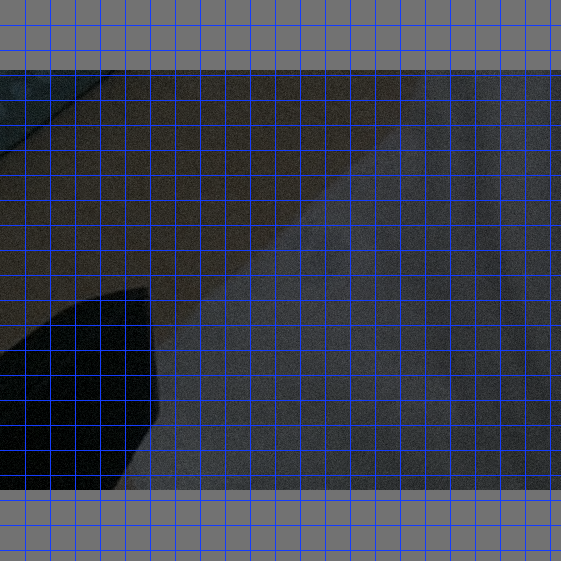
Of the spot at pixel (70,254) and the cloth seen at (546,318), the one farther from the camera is the spot at pixel (70,254).
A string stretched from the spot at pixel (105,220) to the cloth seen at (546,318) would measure 20.0 centimeters.
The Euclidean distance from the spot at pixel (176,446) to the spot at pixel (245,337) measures 3.9 centimeters.
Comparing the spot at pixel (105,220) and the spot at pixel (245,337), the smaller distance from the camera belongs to the spot at pixel (245,337).
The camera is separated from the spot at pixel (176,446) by 18.5 centimeters.
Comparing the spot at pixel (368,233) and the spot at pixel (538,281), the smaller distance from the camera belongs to the spot at pixel (538,281).
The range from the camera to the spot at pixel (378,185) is 19.1 centimeters.
